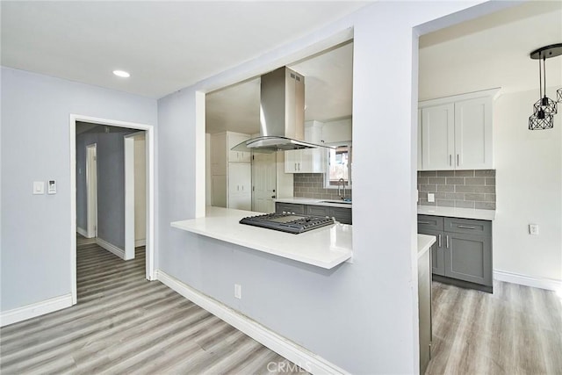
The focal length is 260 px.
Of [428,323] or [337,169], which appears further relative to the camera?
[337,169]

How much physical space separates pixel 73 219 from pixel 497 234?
5031 mm

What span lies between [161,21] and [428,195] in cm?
377

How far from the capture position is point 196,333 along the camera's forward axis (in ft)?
7.38

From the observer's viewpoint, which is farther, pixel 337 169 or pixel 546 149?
pixel 337 169

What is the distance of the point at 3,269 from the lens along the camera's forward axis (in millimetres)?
2357

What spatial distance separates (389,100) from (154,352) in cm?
241

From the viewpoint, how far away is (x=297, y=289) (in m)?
1.92

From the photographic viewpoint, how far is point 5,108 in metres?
2.34

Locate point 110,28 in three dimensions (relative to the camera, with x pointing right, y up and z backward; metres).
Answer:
(-1.14, 1.06, -1.72)

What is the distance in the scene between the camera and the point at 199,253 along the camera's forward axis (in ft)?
9.04

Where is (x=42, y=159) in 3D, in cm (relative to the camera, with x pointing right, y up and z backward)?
(-234, 28, -254)

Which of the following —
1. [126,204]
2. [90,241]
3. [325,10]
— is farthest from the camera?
[90,241]

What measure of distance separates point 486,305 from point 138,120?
443cm

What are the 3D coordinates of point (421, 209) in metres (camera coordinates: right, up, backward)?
(1.95, -0.31, -3.61)

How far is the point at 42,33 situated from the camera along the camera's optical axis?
1791mm

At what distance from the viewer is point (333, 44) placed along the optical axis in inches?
69.8

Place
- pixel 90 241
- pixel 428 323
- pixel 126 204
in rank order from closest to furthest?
pixel 428 323
pixel 126 204
pixel 90 241

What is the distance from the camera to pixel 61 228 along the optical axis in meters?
2.66

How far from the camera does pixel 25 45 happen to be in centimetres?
195

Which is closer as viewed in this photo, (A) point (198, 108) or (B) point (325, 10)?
(B) point (325, 10)

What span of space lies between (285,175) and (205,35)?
3.63 meters

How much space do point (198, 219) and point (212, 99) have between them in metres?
1.54
